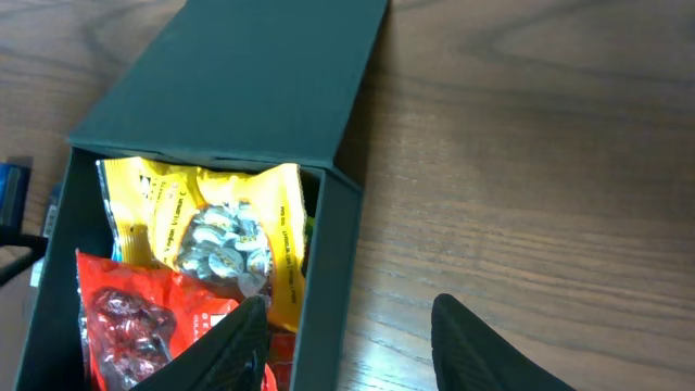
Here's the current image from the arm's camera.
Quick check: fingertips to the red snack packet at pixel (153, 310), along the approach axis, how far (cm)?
Estimated 9.8 centimeters.

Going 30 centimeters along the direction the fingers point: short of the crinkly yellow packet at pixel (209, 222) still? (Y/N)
N.

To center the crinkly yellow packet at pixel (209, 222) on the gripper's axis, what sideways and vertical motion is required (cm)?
It's 9.0 centimeters left and 4.3 centimeters down in the gripper's frame.

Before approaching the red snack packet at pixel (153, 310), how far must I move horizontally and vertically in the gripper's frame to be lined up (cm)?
Aligning the claw with the red snack packet at pixel (153, 310) in gripper coordinates takes 12.1 centimeters left and 8.7 centimeters down.

